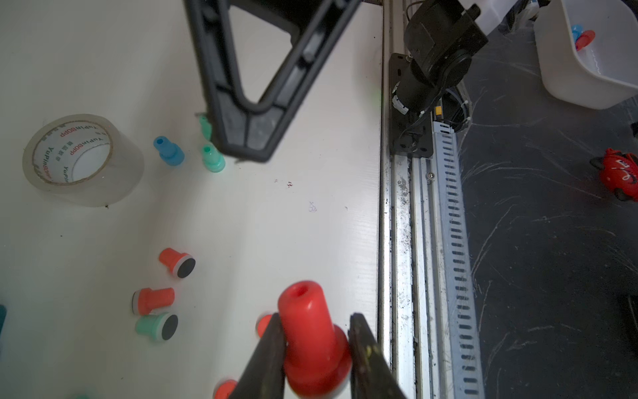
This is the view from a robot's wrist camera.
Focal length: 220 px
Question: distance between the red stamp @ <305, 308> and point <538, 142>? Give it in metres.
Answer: Best guess: 0.523 metres.

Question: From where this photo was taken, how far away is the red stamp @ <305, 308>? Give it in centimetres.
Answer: Looks like 8.7 centimetres.

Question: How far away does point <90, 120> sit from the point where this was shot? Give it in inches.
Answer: Somewhere near 10.7 inches.

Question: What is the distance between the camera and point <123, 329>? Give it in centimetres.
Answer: It's about 24.8 centimetres away.

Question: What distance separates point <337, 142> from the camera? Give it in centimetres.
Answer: It's roughly 35.6 centimetres from the lens.

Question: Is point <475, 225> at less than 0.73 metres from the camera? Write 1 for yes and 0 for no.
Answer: 1

